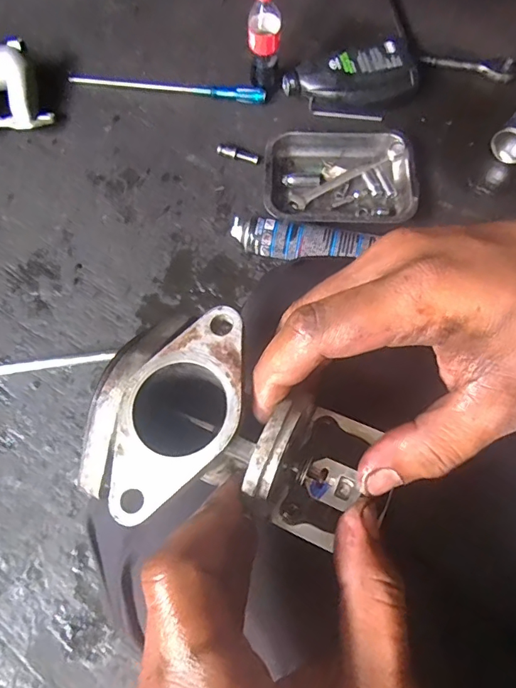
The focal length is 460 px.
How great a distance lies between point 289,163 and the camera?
0.830m

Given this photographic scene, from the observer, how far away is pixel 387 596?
0.167 metres

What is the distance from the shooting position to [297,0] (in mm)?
938

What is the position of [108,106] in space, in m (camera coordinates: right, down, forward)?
(-0.288, -0.459, 0.896)

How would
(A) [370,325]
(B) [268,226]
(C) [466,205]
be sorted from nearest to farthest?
(A) [370,325] → (B) [268,226] → (C) [466,205]

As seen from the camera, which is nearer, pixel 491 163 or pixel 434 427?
pixel 434 427

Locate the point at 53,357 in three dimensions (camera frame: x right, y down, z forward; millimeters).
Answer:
(-334, 22, 757)

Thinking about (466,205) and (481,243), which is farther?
(466,205)

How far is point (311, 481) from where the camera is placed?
198 mm

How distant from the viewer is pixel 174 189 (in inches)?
33.17

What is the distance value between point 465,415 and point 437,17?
1068 mm

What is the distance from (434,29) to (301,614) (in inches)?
44.34

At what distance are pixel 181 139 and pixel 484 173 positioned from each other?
55.3 cm

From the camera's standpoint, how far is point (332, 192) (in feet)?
2.666

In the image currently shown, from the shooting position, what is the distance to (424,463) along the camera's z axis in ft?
0.599

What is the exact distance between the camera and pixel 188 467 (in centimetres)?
17.5

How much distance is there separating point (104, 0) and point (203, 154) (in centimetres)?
46.7

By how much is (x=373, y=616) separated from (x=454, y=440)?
7.1 cm

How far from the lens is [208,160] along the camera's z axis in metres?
0.849

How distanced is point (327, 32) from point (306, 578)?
1.038 metres

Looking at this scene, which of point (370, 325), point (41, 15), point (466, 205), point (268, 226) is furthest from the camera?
point (41, 15)

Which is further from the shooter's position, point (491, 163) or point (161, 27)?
point (161, 27)

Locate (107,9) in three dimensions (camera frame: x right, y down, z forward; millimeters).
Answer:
(-318, -704, 975)
